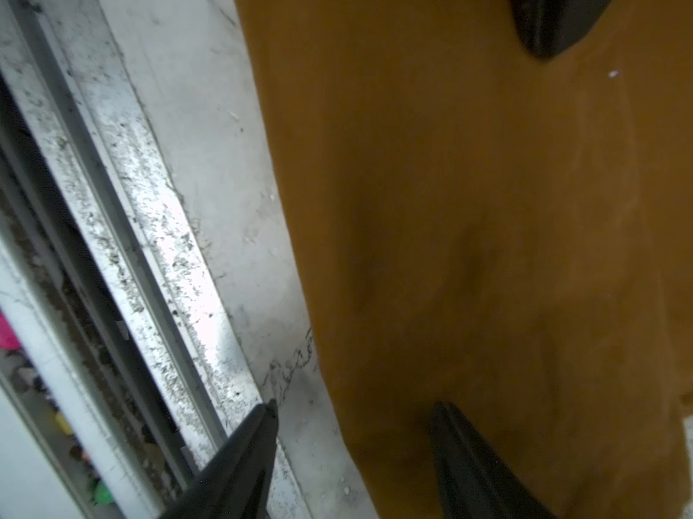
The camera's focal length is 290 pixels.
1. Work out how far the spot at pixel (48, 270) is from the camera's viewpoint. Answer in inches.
The camera is 4.0 inches from the spot at pixel (48, 270).
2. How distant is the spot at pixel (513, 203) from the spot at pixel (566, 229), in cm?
roughly 2.3 centimetres
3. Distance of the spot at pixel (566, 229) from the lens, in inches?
The spot at pixel (566, 229) sits about 4.1 inches away.
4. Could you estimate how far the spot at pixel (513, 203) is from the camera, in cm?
The depth is 10.1 centimetres.
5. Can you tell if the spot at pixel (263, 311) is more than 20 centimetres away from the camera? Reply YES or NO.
NO.
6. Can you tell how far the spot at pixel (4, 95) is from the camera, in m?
About 0.093 metres from the camera.
